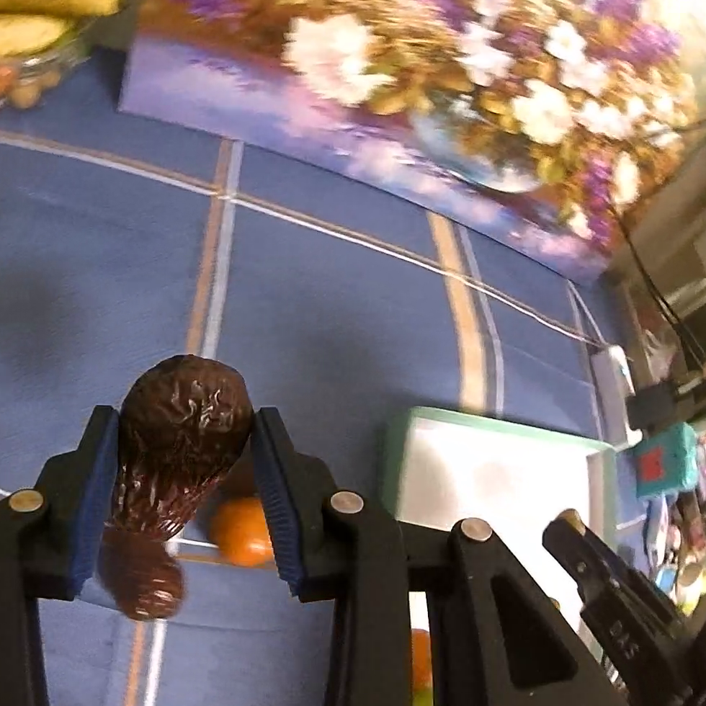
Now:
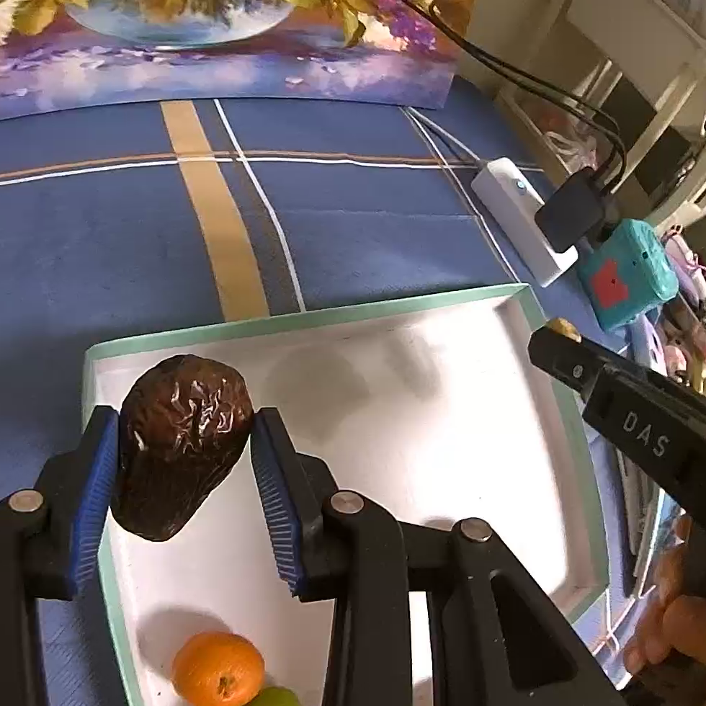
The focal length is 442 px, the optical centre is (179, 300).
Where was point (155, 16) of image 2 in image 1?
[461, 147]
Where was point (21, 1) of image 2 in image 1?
[385, 82]
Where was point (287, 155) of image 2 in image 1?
[502, 295]
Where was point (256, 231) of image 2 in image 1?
[485, 351]
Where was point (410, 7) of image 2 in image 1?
[606, 210]
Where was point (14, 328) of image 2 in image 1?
[333, 366]
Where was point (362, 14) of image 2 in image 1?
[577, 204]
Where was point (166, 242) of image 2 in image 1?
[436, 338]
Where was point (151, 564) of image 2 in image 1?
hidden
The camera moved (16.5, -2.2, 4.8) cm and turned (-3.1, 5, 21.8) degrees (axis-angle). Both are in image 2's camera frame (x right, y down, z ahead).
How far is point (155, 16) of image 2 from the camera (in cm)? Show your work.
Match in image 1: (461, 147)
Lens distortion: too large to triangulate
Estimated depth: about 26.8 cm
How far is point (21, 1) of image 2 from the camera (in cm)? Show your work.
Match in image 1: (385, 82)
Lens distortion: too large to triangulate
Estimated depth: about 23.6 cm
